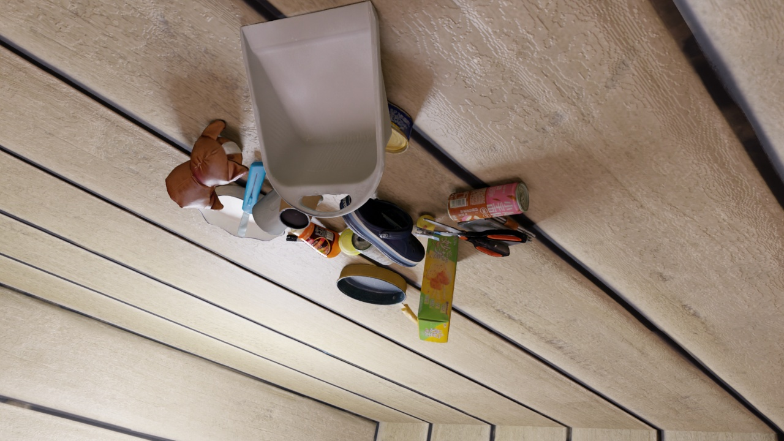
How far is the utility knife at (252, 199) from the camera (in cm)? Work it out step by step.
Edges: (259, 161), (243, 237)
Real span across the line of sight ≈ 16.6 cm
Span in the image = √((259 - 243)² + (237 - 161)²) = 78 px
Focal length ≈ 560 px
Distance = focal length × real span / span in the image = 560 × 16.6 / 78 = 119.2 cm
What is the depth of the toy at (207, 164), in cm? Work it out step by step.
Edges: (226, 123), (169, 196)
Real span across the line of sight ≈ 17.9 cm
Span in the image = √((226 - 169)² + (196 - 123)²) = 93 px
Distance = focal length × real span / span in the image = 560 × 17.9 / 93 = 107.8 cm
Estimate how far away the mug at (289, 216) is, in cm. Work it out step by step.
Edges: (254, 205), (317, 205)
Real span across the line of sight ≈ 13.3 cm
Span in the image = 317 - 254 = 63 px
Distance = focal length × real span / span in the image = 560 × 13.3 / 63 = 118.2 cm
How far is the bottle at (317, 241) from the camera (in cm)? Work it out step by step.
Edges: (289, 231), (339, 253)
Real span across the line of sight ≈ 12.9 cm
Span in the image = √((339 - 289)² + (253 - 231)²) = 55 px
Distance = focal length × real span / span in the image = 560 × 12.9 / 55 = 131.3 cm
